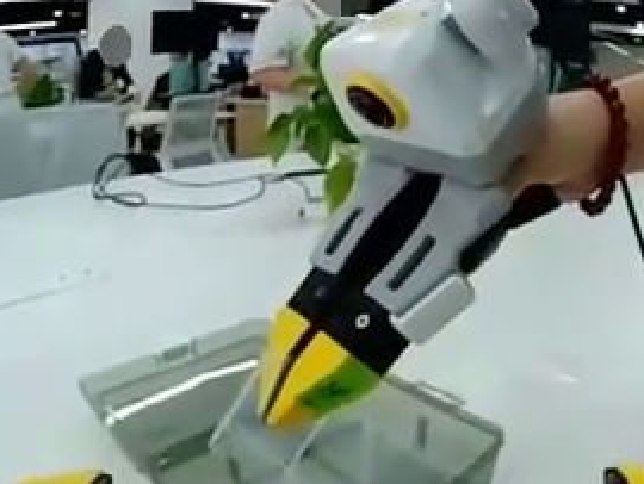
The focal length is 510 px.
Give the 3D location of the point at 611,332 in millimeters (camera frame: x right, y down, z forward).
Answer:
(295, 92, 447)

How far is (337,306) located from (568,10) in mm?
2260

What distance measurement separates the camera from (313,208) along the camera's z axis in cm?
89.1

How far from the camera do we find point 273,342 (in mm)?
212

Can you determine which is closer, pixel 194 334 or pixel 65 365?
pixel 65 365

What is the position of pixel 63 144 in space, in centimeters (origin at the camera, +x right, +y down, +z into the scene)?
(-63.4, -24.0, 110.0)

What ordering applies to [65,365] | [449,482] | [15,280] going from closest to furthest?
[449,482], [65,365], [15,280]

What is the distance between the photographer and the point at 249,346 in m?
0.381

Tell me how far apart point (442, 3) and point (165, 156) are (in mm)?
3052

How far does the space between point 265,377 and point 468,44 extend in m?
0.153

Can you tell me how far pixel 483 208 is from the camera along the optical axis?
18.0 cm

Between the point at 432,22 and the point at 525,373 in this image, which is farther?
the point at 525,373

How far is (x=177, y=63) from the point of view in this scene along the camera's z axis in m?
3.769

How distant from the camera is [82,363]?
0.389 m

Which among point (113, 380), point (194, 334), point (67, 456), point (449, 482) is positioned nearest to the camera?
point (449, 482)

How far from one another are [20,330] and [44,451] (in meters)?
0.201

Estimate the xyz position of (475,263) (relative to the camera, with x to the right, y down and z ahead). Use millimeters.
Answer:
(60, 8, 191)

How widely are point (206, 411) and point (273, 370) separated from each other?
12.3 cm

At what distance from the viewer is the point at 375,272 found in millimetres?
213

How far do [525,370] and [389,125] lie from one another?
29.6cm

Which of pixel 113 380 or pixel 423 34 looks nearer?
pixel 423 34

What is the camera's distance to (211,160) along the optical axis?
129.66 inches

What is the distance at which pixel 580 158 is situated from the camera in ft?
0.658
